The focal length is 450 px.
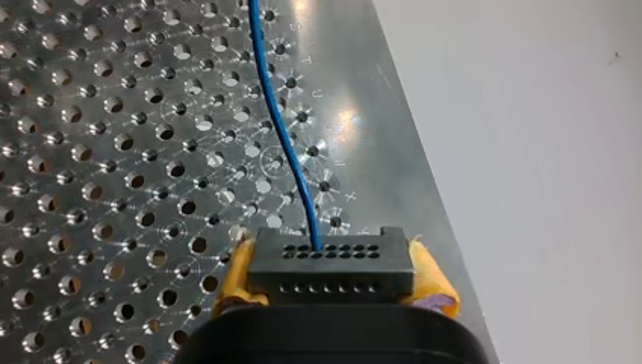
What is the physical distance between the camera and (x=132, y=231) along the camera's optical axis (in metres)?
0.223

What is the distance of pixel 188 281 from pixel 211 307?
0.055ft

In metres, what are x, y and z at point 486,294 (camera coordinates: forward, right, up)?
(0.253, 0.091, -0.055)

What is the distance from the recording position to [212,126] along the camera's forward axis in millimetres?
238

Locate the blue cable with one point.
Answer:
(288,144)

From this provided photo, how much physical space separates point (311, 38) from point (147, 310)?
166mm

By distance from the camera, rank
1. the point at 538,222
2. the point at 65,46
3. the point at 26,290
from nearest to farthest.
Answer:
the point at 26,290
the point at 65,46
the point at 538,222

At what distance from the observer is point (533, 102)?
0.279 meters

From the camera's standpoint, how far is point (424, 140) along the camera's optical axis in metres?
0.261

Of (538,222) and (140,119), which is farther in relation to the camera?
(538,222)

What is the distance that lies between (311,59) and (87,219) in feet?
0.465

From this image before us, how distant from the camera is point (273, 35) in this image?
253 millimetres

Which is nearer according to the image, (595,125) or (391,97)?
(391,97)

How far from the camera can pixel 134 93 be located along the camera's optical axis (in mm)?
234

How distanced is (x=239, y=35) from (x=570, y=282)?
0.233 meters

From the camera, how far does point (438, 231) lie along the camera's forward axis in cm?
25.1

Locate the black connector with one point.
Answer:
[330, 282]

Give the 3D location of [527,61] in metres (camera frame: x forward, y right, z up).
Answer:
(0.282, 0.126, 0.082)

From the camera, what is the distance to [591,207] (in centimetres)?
27.5
